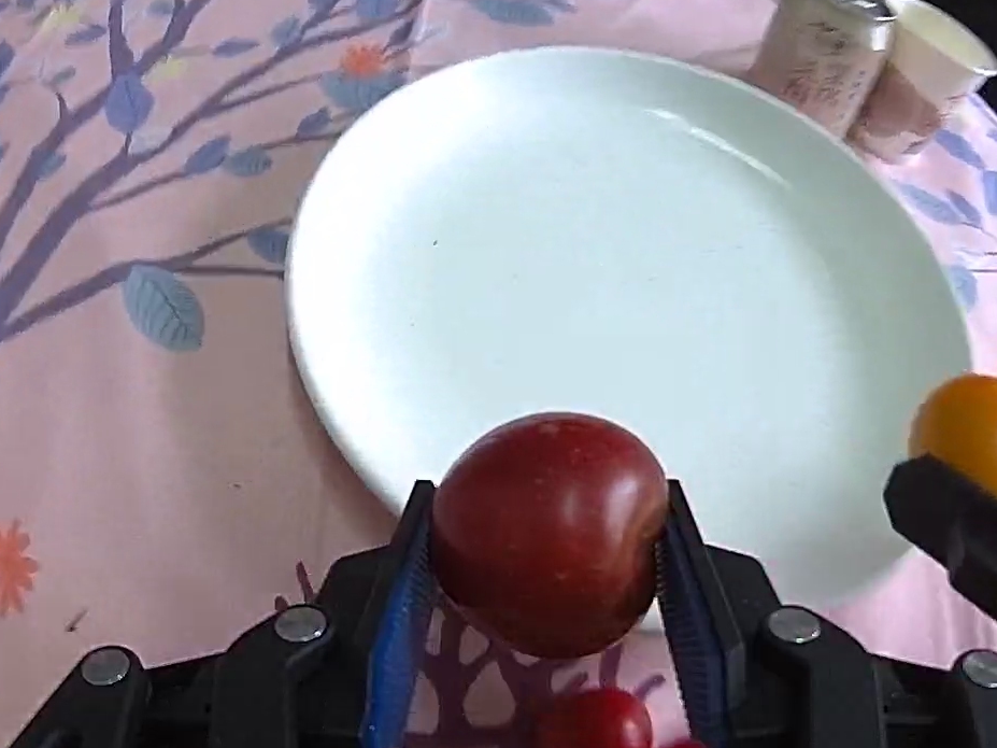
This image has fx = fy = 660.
[request] Which half of the photo, left or right, would you crop off to get rid of the orange at (982, 442)?
[reply] right
[request] Which side of the dark red apple at (550, 534), right or left in the camera view, faces away from the orange at (982, 442)?
[reply] left
